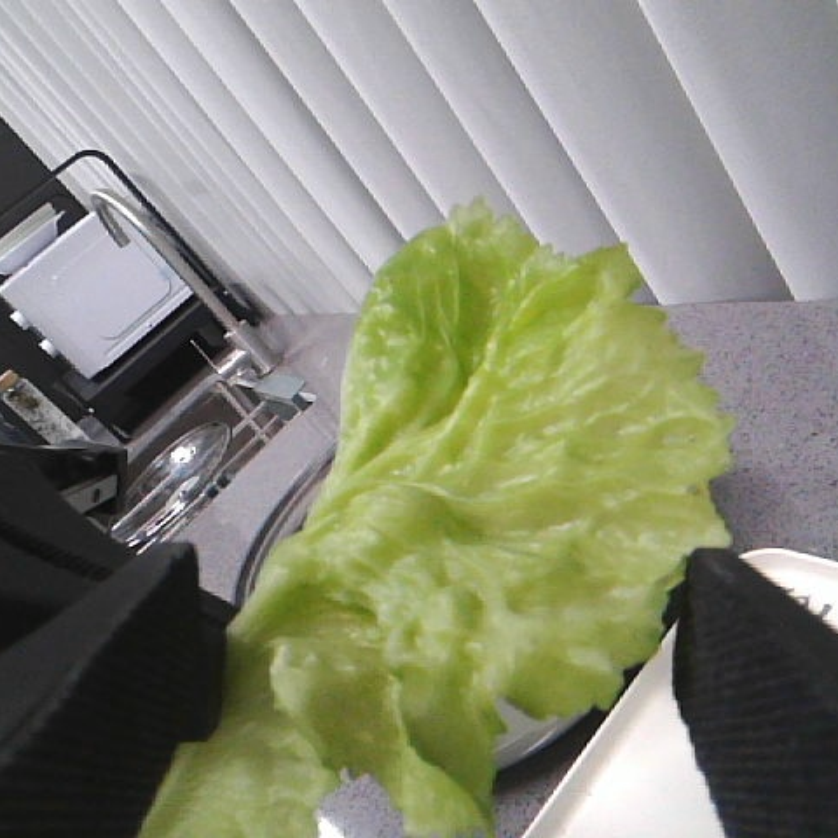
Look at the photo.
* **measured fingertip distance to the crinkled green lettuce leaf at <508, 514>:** 2.3 cm
